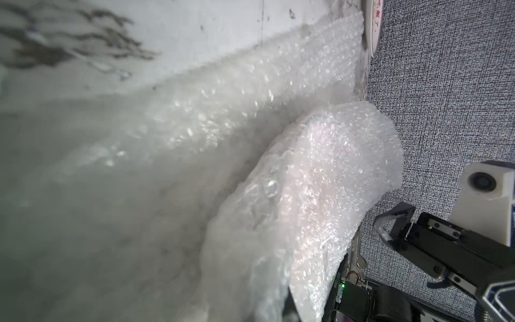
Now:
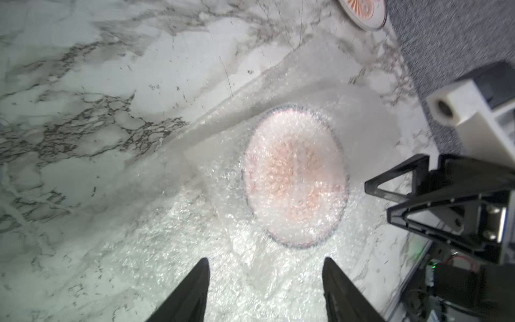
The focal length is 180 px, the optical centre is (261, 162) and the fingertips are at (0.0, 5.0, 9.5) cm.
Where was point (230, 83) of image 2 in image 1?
[264, 13]
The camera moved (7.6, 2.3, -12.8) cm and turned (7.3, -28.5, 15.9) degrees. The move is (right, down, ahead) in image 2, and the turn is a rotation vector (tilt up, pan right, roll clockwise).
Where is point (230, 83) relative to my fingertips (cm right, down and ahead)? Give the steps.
Same point in image 1: (264, 13)
Lens distortion: small
Corrected for the turn = (264, 13) rotated by (-7.3, 28.5, -15.9) degrees = (316, 31)
Parallax in x = 316 − 230 = 86 px
Pixels from centre = 316 − 261 = 55 px
Depth = (focal length × move right − pixels from centre × move ahead) ÷ parallax = (180 × 7.6 − 55 × (-12.8)) ÷ 86 = (1368 − (-704)) ÷ 86 = 2072 ÷ 86 = 24.1 cm
Right of the camera ≈ -4.1 cm
Down from the camera ≈ -9.9 cm
Offset = (right, down, depth) − fingertips = (-4.1, -9.9, 24.1) − (0.0, 5.0, 9.5) = (-4.1, -14.9, 14.6) cm
Between the fingers? no
